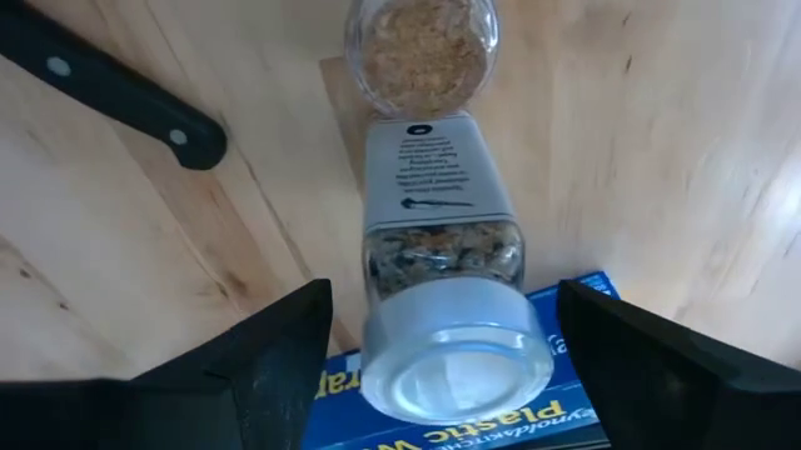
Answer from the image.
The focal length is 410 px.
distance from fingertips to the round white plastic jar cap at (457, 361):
3 cm
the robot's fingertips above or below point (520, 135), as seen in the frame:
below
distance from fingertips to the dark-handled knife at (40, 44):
15 cm
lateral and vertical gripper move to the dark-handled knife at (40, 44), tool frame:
13 cm to the left, 6 cm up
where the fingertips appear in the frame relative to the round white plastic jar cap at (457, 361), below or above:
above
